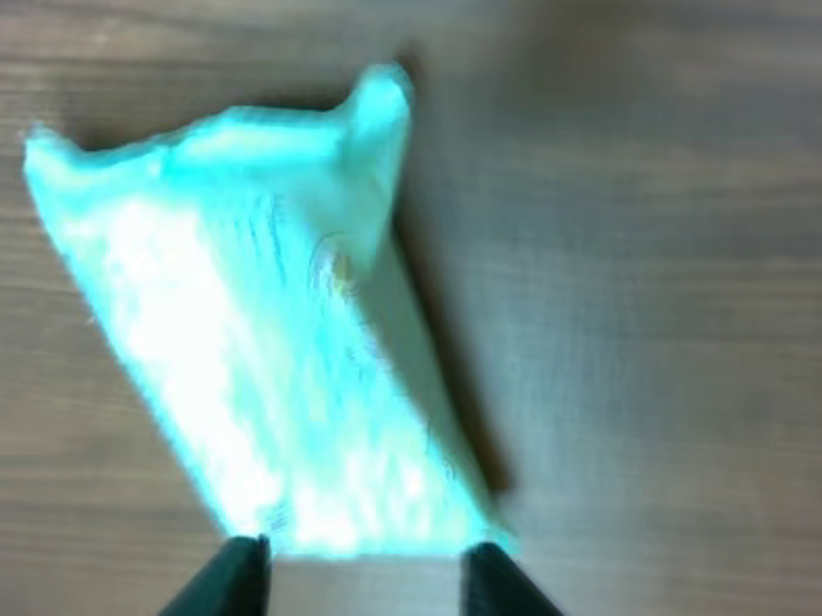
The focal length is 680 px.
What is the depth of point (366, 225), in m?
0.131
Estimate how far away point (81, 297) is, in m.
0.171
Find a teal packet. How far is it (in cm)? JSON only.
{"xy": [216, 225], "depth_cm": 12.8}
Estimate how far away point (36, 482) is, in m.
0.217
